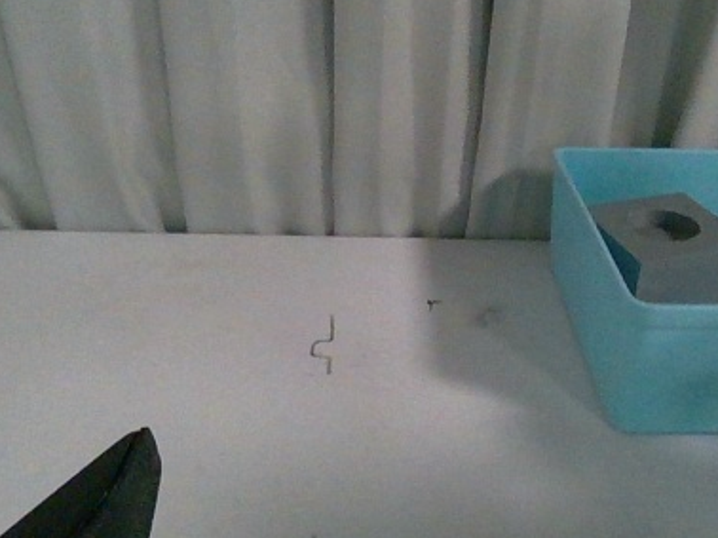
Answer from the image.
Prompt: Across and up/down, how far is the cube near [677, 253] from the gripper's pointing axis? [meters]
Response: Move 0.185 m to the right and 0.164 m down.

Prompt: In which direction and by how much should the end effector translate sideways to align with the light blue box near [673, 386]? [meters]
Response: 0.166 m to the right, more or less.

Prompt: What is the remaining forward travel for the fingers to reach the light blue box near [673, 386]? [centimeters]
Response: 28.3 cm.

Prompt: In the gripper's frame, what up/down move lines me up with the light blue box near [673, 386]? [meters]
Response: The gripper should go 0.213 m down.

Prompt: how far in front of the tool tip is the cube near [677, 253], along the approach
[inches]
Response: The cube near [677, 253] is 14.2 in ahead.

